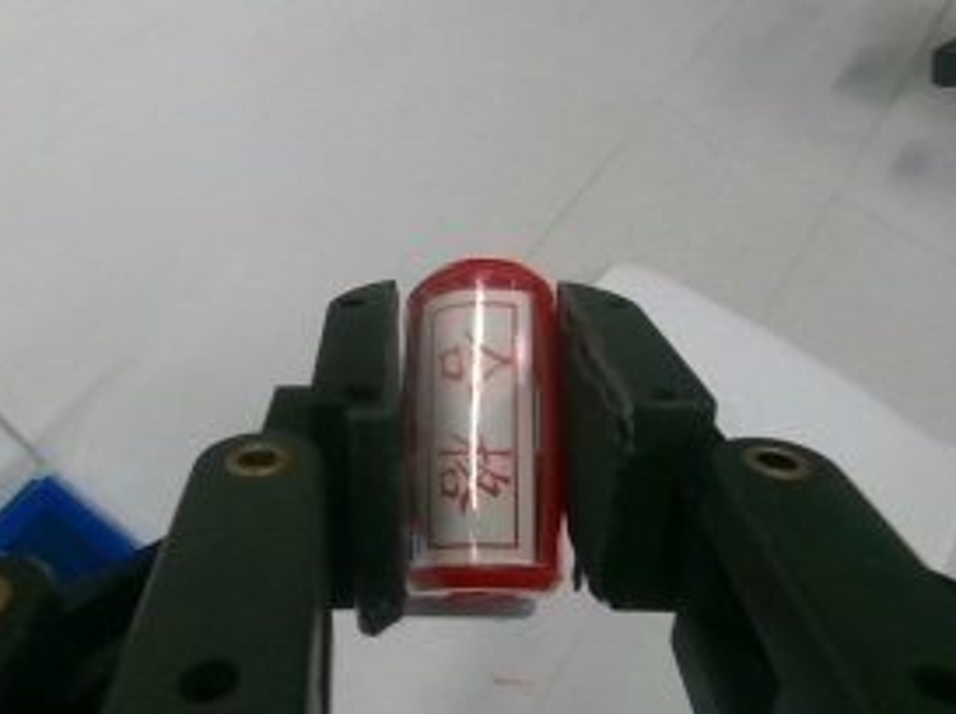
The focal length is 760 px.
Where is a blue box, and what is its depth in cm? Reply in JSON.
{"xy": [40, 526], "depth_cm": 22.6}
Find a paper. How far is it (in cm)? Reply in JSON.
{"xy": [803, 404], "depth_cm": 28.2}
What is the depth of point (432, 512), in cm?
10.1
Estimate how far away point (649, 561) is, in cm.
8.9
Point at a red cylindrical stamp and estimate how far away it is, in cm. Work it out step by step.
Pixel: (481, 428)
Endpoints: (481, 260), (481, 607)
Size in pixels = 607 - 260 = 347 px
Real size ≈ 4.9 cm
Depth = focal length · real size / size in pixels = 760 · 4.9 / 347 = 10.7 cm
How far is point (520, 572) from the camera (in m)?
0.10
